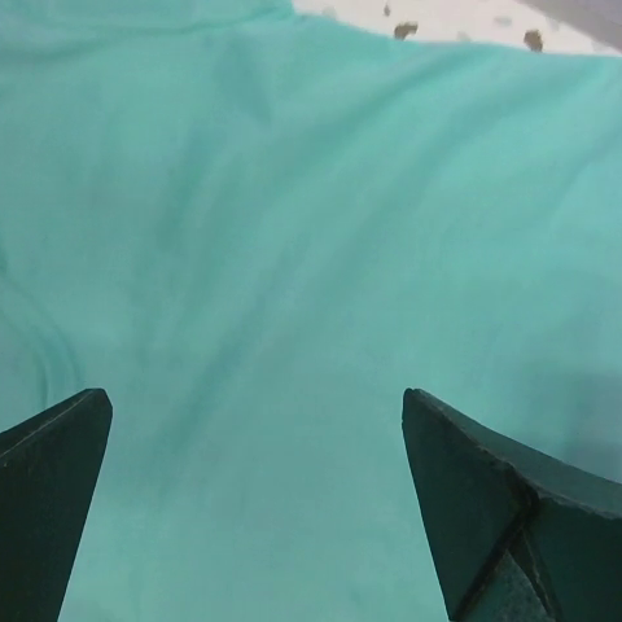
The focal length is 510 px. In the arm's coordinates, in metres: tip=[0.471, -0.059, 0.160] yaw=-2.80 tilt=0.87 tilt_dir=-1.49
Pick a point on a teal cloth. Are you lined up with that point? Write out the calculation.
Teal cloth: at (254, 219)
Where the gripper would land if lowered vertically: (187, 355)
Gap right in the image: about 0.039 m
Gap up in the image: about 0.080 m
Image right, in the arm's axes = (cos(yaw), sin(yaw)) = (cos(-2.80), sin(-2.80)) = (-0.942, -0.335)
Image up, in the arm's axes = (-sin(yaw), cos(yaw)) = (0.335, -0.942)
Move = gap right * image right + gap up * image up = 0.039 * (-0.942, -0.335) + 0.080 * (0.335, -0.942) = (-0.010, -0.088) m
Target = tip + move = (0.471, -0.059) + (-0.010, -0.088) = (0.461, -0.147) m
Length of the move = sqrt((-0.010)^2 + (-0.088)^2) = 0.089 m
Lined up (within 0.02 m)? 0.089 >= 0.02, so no
